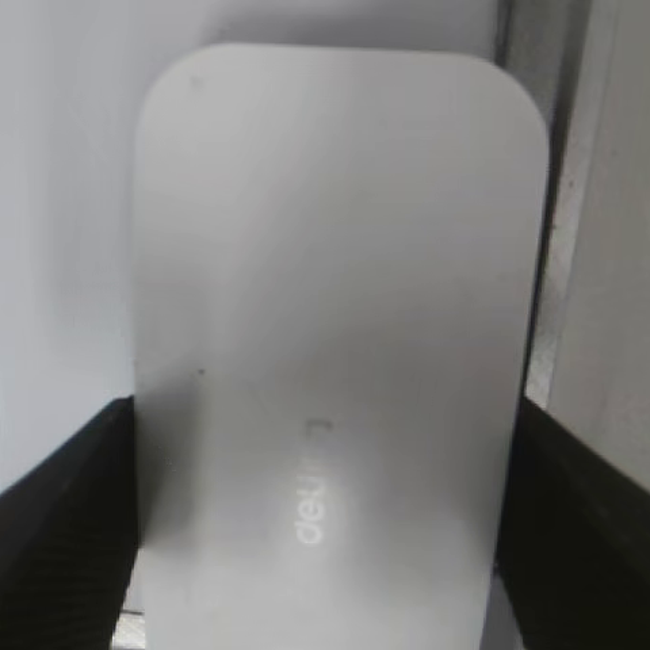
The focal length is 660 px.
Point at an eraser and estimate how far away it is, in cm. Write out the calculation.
Pixel: (327, 366)
Edges: (136, 347), (523, 347)
Apparent span = 523 - 136 = 387 px
Real span ~ 5.8 cm
Depth = focal length * real span / apparent span = 660 * 5.8 / 387 = 9.9 cm
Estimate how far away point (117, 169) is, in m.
0.131
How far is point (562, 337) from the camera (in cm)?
13.5
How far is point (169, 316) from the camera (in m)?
0.100
